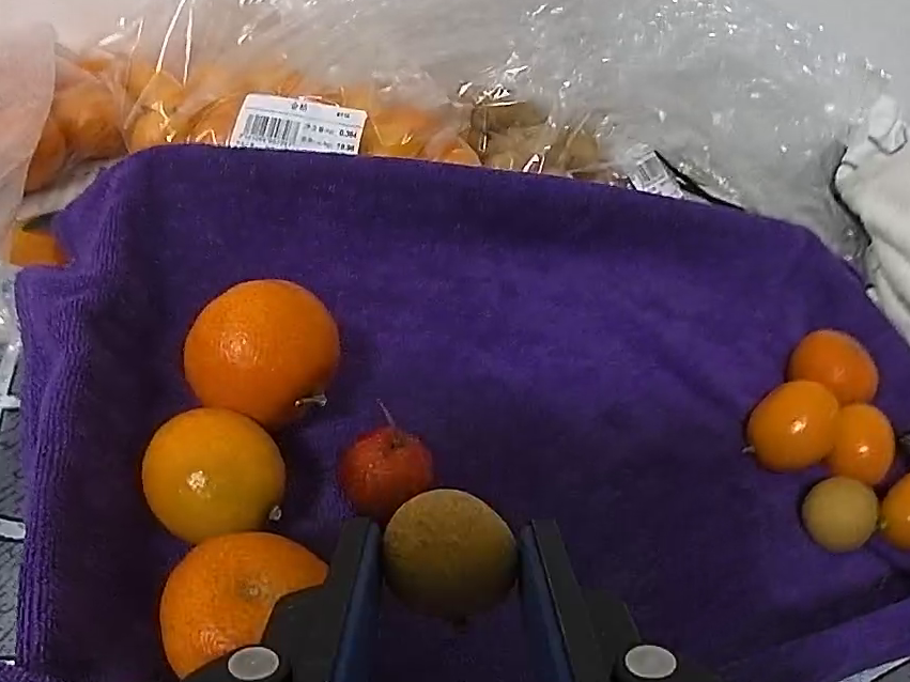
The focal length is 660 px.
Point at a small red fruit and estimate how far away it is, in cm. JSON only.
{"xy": [390, 466], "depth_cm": 16.5}
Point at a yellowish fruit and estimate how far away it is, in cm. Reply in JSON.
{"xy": [449, 553], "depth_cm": 11.4}
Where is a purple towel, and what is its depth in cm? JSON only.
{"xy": [580, 350], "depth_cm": 24.3}
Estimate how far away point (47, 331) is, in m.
0.151
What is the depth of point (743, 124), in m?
0.375
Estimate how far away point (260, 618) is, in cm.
11.7
